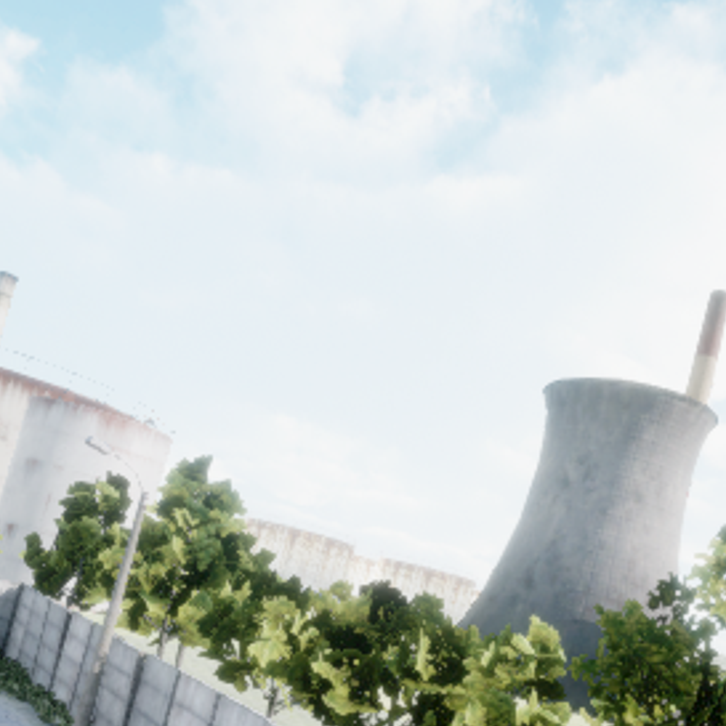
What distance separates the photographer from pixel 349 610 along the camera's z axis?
2566 cm

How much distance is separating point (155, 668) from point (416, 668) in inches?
341

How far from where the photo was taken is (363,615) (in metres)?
25.6

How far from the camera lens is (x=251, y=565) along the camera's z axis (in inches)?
1559

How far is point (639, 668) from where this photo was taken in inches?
498

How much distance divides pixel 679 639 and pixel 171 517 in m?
22.5

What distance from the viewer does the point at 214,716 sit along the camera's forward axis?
22688 millimetres

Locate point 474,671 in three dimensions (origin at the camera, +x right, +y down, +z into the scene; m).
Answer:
(2.95, 8.21, 21.18)

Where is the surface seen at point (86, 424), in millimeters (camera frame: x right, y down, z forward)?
(-23852, 6037, 74526)

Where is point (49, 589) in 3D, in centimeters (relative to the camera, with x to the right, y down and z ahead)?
(-1601, 1180, 4230)

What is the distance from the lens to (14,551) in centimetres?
7164

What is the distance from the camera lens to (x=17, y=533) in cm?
7221

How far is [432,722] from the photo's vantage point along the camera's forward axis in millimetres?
21608

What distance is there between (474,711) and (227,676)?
35.6 feet

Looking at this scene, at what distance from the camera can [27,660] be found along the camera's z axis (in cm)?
3744
